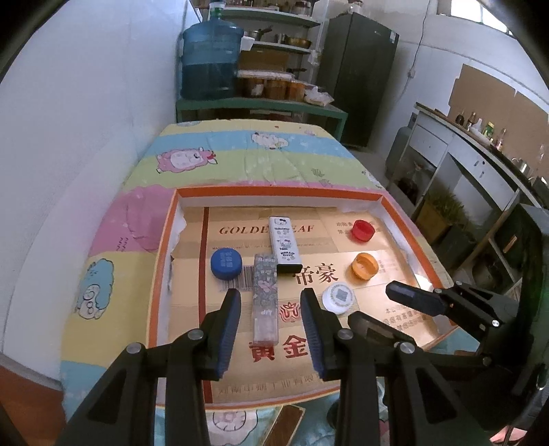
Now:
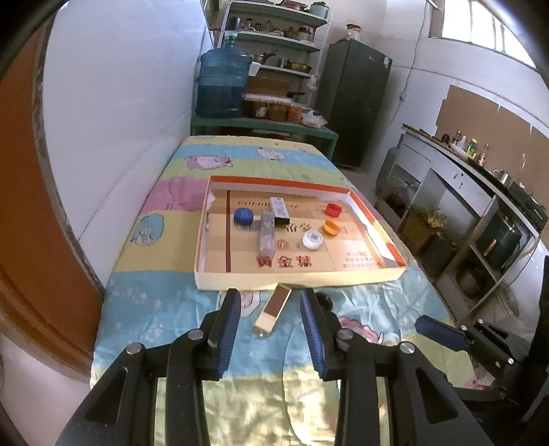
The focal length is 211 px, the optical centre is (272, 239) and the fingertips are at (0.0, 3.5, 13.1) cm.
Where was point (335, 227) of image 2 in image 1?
[368, 266]
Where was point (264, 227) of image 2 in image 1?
[260, 291]
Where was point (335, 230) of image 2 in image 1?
[368, 271]
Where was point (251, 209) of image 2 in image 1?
[238, 248]
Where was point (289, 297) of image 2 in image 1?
[303, 418]
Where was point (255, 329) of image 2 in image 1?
out of view
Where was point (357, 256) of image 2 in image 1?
[397, 311]
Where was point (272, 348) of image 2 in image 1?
out of view
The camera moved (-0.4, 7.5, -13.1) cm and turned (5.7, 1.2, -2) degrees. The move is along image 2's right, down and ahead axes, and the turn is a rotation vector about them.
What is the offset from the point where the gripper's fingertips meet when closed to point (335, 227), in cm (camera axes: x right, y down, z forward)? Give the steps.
In image 1: (368, 266)
Lens distortion: small
With the camera's turn undone = (368, 266) rotated by (-5.7, -1.2, 2) degrees = (363, 291)
Disparity in y = 291 - 227 = 64 px
Pixels from centre = 291 - 239 = 52 px
Depth = (focal length * move down - pixels from centre * move ahead) / disparity = (211 * 7.5 - 52 * (-13.1)) / 64 = (1582.5 - (-681.2)) / 64 = 2263.7 / 64 = 35.4 cm
Right of the camera: about 10.9 cm
Down from the camera: about -2.0 cm
Offset = (right, down, depth) - fingertips = (10.9, -2.0, 35.4) - (0.0, 3.5, 13.1) = (10.9, -5.5, 22.3) cm
Would closing now pinch that exact spot? no
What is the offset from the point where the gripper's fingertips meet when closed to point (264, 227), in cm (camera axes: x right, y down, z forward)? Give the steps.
In image 1: (260, 291)
Lens distortion: small
With the camera's turn undone = (260, 291) rotated by (-5.7, -1.2, 2) degrees = (253, 313)
Disparity in y = 313 - 227 = 86 px
Pixels from centre = 313 - 239 = 74 px
Depth = (focal length * move down - pixels from centre * move ahead) / disparity = (211 * 7.5 - 74 * (-13.1)) / 86 = (1582.5 - (-969.4)) / 86 = 2551.9 / 86 = 29.7 cm
Right of the camera = (x - centre x) * depth / focal length = (264 - 272) * 29.7 / 211 = -1.1 cm
Down from the camera = (y - centre y) * depth / focal length = (227 - 239) * 29.7 / 211 = -1.7 cm
Offset = (right, down, depth) - fingertips = (-1.1, -1.7, 29.7) - (0.0, 3.5, 13.1) = (-1.1, -5.2, 16.6) cm
Would closing now pinch that exact spot? no
